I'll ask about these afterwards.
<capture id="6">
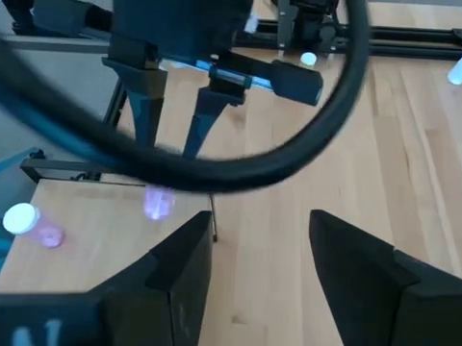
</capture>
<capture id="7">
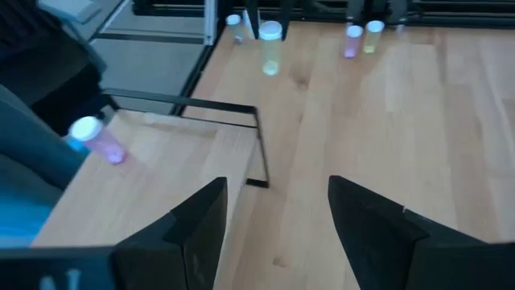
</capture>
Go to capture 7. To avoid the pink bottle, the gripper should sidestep right.
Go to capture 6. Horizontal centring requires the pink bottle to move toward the right.
